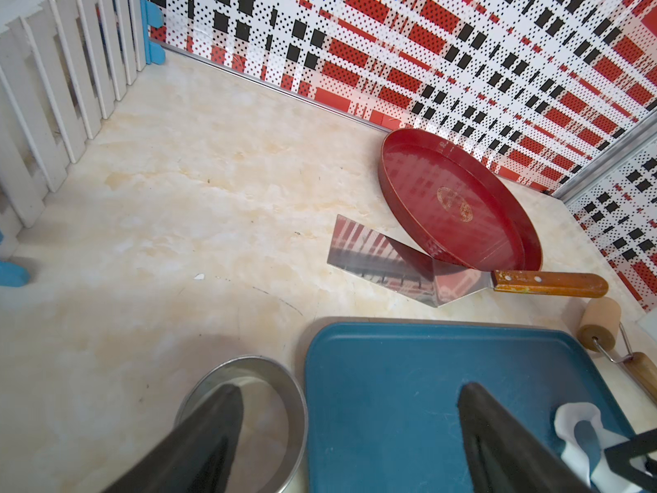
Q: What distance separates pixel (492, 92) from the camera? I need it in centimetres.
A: 52.2 cm.
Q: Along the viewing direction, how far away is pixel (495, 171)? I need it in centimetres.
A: 65.0 cm.
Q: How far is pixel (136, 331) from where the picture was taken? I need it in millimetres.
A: 189 mm.
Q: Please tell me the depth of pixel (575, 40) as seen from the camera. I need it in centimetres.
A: 45.3 cm.
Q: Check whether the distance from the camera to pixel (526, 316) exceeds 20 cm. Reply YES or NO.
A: YES.
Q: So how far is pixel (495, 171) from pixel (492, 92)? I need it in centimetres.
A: 19.1 cm.
